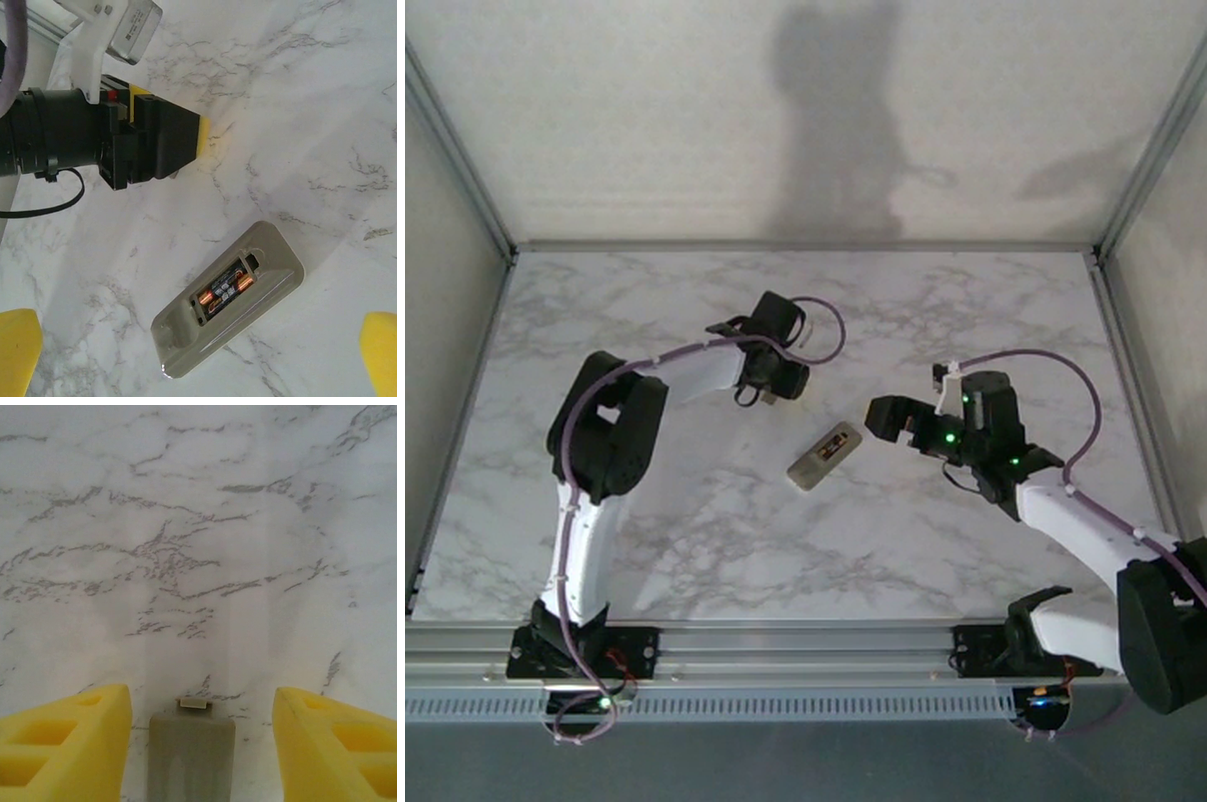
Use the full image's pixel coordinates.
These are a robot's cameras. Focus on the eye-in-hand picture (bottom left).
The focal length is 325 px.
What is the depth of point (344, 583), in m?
0.096
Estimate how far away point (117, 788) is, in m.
0.083
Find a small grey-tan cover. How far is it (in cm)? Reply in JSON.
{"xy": [191, 756], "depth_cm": 9.3}
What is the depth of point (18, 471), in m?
0.098
